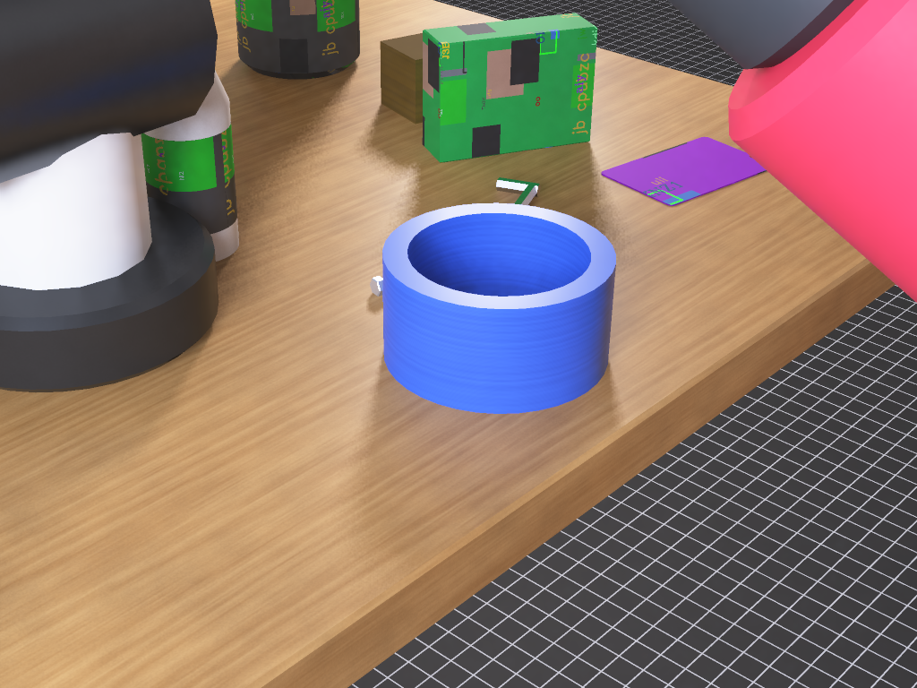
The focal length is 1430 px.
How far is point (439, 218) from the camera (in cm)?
61.6
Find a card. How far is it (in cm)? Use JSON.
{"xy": [686, 170], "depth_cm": 78.2}
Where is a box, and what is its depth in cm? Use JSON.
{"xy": [508, 86], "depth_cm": 78.0}
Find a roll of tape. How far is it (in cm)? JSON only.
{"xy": [492, 331], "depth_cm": 55.2}
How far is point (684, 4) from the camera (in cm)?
25.5
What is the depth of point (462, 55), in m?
0.760
